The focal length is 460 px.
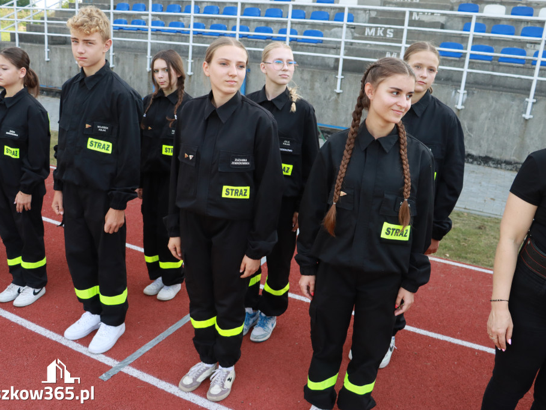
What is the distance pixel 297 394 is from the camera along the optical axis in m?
3.20

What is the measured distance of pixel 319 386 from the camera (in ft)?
9.14

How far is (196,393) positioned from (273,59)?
2443 millimetres

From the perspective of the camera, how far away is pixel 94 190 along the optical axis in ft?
11.1

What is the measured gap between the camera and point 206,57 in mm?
2899

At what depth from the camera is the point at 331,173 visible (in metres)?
2.60

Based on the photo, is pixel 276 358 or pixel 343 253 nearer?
pixel 343 253

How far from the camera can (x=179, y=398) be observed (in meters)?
3.09

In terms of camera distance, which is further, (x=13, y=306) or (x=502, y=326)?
(x=13, y=306)

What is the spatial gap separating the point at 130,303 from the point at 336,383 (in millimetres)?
2050

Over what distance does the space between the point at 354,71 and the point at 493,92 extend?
365 cm

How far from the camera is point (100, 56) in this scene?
3341 millimetres

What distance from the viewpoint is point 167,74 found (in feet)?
13.4

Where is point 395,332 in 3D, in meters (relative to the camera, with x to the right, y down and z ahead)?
(0.93, 0.96, 3.50)

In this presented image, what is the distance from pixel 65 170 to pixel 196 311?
145 cm

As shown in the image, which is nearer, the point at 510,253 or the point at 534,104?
the point at 510,253

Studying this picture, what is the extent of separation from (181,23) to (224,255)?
1430 centimetres

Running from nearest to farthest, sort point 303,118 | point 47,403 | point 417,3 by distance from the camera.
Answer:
point 47,403, point 303,118, point 417,3

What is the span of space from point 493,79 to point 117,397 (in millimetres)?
11173

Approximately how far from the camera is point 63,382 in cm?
318

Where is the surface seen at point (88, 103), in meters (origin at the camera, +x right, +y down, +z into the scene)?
(-1.33, -0.73, 3.32)

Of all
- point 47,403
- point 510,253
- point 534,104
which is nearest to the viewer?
point 510,253

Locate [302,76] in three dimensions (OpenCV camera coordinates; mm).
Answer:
(782, -3431, 12303)
